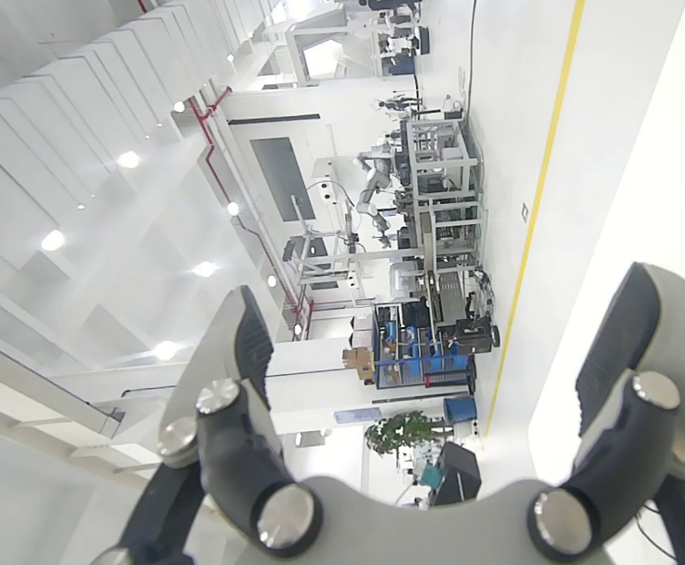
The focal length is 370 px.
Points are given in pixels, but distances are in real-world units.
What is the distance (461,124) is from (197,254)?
14.113ft

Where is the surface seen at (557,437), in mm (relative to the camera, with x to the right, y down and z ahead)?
(387, 283, 594)

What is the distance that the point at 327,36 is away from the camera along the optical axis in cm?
577.4

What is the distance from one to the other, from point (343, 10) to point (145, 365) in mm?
5804

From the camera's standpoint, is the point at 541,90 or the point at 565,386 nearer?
the point at 565,386

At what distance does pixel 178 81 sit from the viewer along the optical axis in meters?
4.489

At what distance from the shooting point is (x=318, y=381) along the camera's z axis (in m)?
6.175

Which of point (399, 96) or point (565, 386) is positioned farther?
point (399, 96)

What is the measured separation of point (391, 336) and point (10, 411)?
4.210 meters

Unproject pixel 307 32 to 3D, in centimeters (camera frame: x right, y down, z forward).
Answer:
(-50.0, -396.0, 577.0)

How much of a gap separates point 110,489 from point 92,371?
1.871 metres

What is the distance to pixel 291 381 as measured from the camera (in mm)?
6322

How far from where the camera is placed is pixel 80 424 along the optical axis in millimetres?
5054

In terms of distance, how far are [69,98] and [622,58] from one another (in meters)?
4.285

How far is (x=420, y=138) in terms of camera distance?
4.030m

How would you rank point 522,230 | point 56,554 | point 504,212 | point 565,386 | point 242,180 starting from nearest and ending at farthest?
point 565,386 < point 522,230 < point 504,212 < point 56,554 < point 242,180

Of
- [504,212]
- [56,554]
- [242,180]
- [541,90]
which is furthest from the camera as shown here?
[242,180]

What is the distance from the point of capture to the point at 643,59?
1086 mm

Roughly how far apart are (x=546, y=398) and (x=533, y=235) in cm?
219.1

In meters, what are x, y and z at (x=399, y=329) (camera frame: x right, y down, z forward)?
(0.906, 0.692, 5.453)

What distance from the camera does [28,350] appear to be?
4.482 m

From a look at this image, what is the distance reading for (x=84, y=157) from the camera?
13.281 feet
